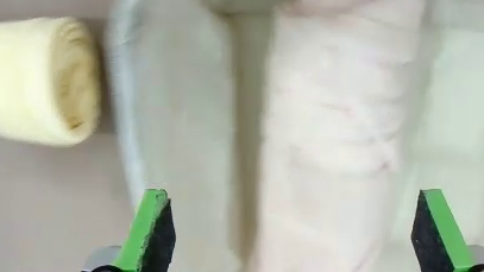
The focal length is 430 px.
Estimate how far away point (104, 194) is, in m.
0.314
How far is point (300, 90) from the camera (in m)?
0.192
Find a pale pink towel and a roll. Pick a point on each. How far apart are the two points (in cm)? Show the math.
Pale pink towel: pixel (331, 157), depth: about 20.1 cm
Roll: pixel (293, 234), depth: about 22.3 cm
Offset across the image: about 4.9 cm
Depth offset = 22.3 - 20.1 = 2.2 cm
Distance = sqrt(offset across the image^2 + depth offset^2) = sqrt(4.9^2 + 2.2^2) = 5.4 cm
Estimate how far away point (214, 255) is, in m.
0.255
